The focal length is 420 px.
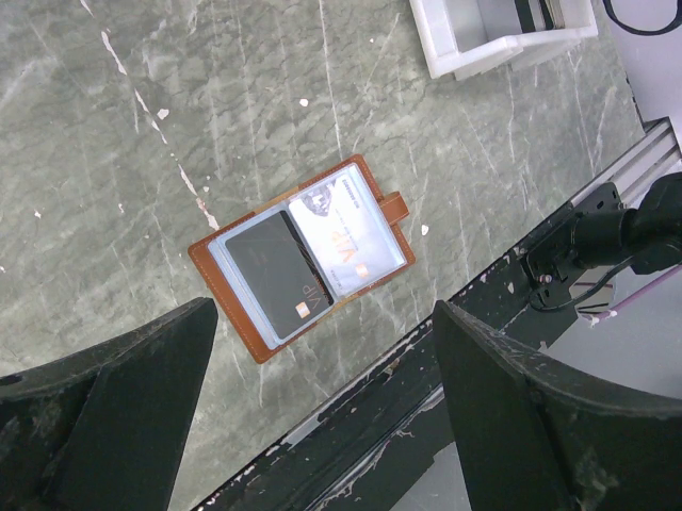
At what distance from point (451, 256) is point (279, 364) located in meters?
0.20

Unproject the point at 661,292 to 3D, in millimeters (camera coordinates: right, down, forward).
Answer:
(464, 49, 596)

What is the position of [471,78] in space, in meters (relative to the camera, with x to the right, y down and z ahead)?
(0.139, -0.190, 0.438)

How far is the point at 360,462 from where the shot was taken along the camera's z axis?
35.3cm

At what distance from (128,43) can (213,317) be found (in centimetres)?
23.9

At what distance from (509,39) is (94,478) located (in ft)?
1.33

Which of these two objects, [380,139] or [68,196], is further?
[380,139]

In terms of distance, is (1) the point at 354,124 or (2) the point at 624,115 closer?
(1) the point at 354,124

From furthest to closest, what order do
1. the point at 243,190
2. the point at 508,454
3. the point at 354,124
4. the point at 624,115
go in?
the point at 624,115, the point at 354,124, the point at 243,190, the point at 508,454

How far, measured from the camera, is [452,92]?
0.42 meters

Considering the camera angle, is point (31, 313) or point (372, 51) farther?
point (372, 51)

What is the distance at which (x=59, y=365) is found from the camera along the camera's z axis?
85 mm

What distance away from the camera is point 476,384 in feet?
0.36

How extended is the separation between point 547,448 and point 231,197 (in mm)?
281

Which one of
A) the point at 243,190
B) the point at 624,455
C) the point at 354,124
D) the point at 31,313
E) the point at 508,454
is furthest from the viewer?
the point at 354,124

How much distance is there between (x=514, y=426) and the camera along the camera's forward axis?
8.8cm

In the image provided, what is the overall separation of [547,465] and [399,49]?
0.40 metres

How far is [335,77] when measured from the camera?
1.188 feet

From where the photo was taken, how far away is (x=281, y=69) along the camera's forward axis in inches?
13.36

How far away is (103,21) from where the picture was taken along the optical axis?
28.1cm

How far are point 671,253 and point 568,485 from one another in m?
0.41

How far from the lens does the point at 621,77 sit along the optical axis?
57.0 cm

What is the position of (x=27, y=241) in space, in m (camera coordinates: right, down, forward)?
(-0.194, -0.011, 0.257)
